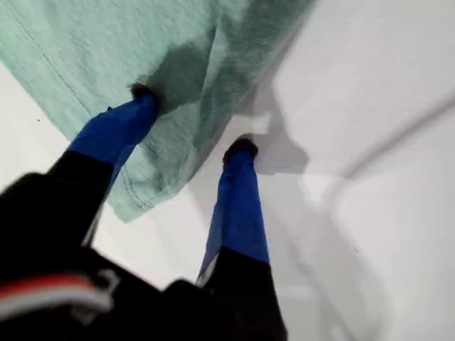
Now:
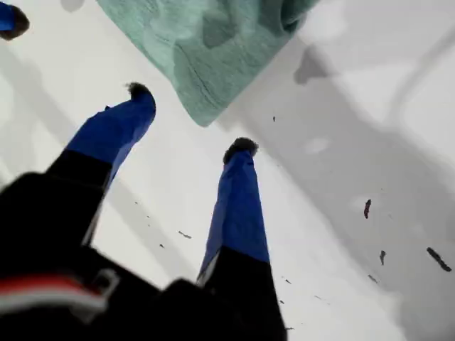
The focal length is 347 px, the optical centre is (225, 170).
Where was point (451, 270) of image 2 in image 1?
hidden
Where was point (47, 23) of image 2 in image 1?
out of view
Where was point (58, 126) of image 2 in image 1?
out of view
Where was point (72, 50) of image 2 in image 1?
out of view
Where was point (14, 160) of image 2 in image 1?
out of view
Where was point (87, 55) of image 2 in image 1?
out of view
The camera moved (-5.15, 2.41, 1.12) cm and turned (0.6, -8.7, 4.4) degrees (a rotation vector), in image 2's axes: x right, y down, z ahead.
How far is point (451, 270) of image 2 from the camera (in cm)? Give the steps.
Match in image 1: hidden, so can't triangulate
Depth by eye ~ 15.7 cm
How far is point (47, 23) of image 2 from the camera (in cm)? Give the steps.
Match in image 1: out of view, so can't triangulate
Depth by eye ~ 20.3 cm
